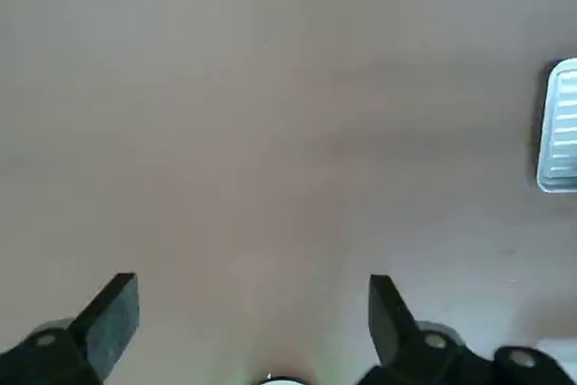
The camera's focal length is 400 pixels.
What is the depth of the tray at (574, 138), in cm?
59.8
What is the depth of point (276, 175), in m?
0.607
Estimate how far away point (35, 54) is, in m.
0.562
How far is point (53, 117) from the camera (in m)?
0.587
